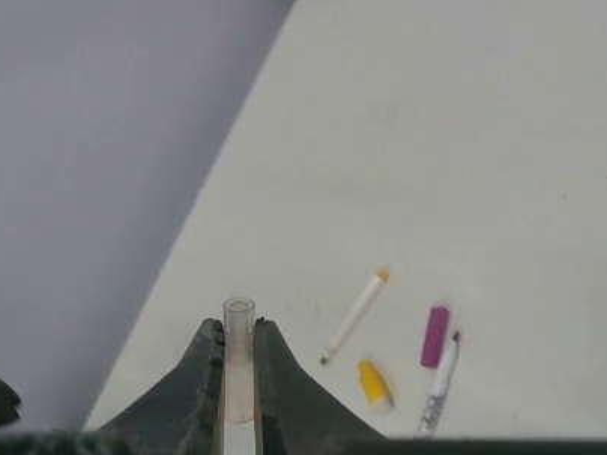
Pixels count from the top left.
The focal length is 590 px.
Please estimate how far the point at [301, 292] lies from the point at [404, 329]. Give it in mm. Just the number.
123
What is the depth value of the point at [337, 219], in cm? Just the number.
53.4
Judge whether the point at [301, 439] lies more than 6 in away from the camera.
No
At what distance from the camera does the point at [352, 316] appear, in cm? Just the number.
46.1
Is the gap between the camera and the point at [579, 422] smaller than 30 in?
Yes
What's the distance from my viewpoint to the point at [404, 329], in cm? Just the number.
42.7
